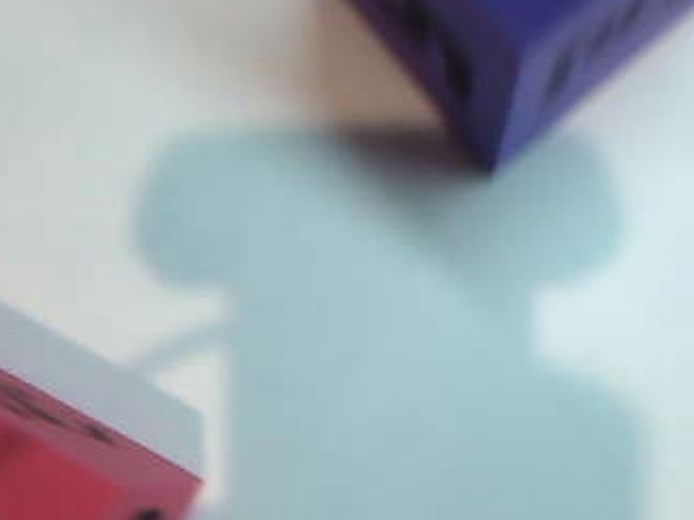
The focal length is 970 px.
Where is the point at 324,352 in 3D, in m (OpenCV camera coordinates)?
(-0.004, 0.017, 0.175)

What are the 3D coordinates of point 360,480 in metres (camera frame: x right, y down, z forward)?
(0.002, 0.039, 0.171)

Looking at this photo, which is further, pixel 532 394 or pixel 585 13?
pixel 532 394

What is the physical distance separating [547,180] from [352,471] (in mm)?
63

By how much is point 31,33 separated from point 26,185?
2.8 cm

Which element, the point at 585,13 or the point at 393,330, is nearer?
the point at 585,13

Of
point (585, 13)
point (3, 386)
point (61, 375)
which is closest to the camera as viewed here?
point (585, 13)

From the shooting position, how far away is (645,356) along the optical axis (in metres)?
0.170

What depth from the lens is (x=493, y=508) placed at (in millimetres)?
169

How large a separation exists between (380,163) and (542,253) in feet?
0.110

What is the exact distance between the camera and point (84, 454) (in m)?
0.133

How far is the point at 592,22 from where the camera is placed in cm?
13.7

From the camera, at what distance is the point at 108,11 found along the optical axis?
7.29 inches

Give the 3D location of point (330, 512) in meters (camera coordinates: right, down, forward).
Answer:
(-0.003, 0.045, 0.171)

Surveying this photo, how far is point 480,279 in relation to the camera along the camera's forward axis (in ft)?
0.572

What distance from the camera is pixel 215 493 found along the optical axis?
17.3cm

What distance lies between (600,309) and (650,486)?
0.032m

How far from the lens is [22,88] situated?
18.5 cm

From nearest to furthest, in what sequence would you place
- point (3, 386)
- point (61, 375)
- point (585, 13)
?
point (585, 13)
point (3, 386)
point (61, 375)

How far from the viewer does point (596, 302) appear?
172 mm

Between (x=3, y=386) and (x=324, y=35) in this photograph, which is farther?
(x=324, y=35)

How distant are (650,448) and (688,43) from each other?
0.072 m

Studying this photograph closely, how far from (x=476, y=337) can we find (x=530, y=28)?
6.3 cm
